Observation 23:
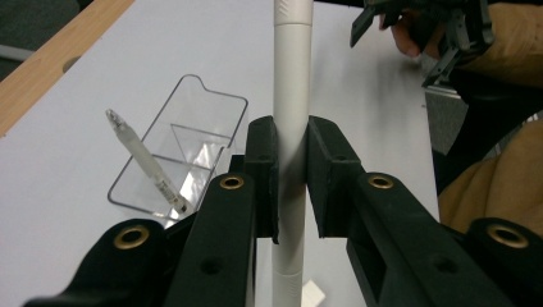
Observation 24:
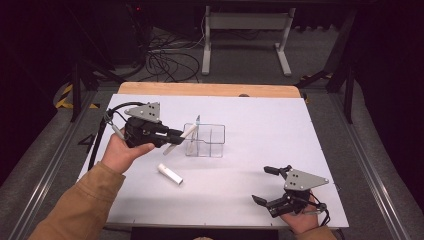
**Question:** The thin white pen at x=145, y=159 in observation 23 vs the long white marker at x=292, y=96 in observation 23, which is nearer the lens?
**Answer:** The long white marker is closer to the camera.

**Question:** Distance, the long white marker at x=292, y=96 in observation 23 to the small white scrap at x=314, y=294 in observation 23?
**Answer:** It comes to 19.3 cm.

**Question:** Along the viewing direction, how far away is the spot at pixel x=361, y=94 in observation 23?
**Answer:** It's roughly 39.1 cm from the lens.

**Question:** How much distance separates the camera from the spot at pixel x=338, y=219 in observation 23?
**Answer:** Depth: 8.6 cm.

